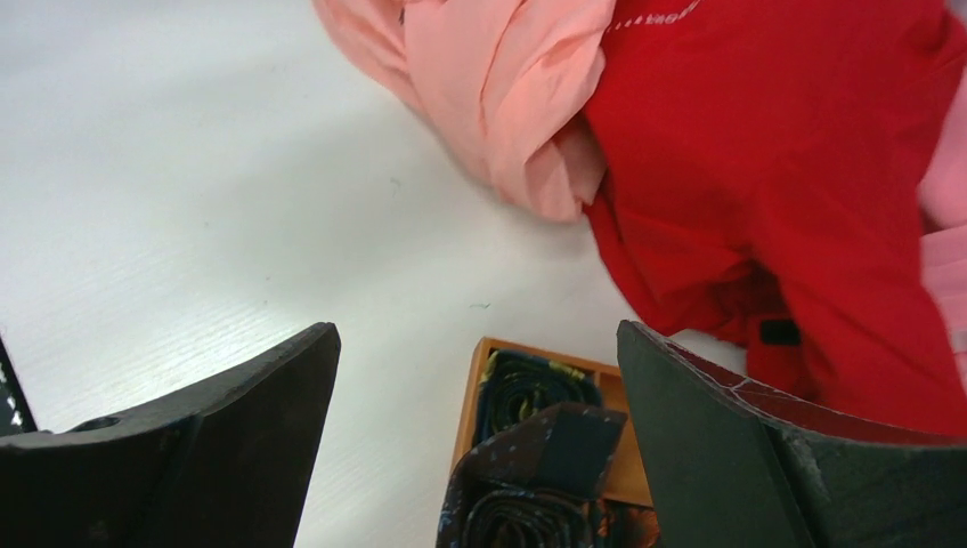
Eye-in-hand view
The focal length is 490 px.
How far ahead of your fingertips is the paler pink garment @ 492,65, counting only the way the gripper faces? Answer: 29.1 cm
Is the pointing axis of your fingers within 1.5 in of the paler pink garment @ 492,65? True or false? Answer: False
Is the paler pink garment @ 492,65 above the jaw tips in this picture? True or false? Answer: True
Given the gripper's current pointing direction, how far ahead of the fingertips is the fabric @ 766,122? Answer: 19.9 cm
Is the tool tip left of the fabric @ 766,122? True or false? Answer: True
